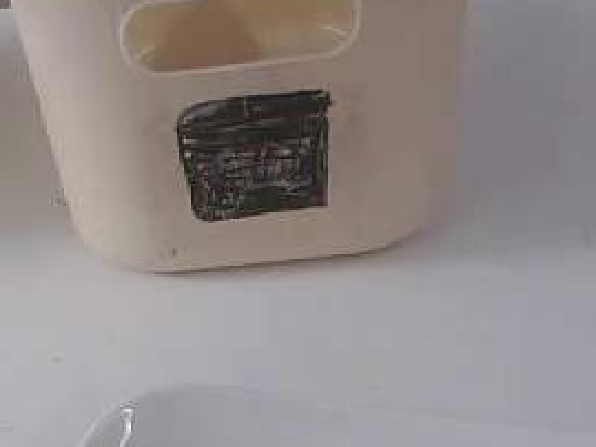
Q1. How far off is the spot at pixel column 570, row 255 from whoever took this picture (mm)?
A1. ~457 mm.

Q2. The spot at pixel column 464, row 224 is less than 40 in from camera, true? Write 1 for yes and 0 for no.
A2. 1

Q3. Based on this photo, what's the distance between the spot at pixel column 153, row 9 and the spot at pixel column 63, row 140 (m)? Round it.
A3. ~0.06 m.

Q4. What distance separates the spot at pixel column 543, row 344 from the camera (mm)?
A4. ~413 mm.

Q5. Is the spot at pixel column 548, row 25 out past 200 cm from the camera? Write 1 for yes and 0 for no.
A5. 0

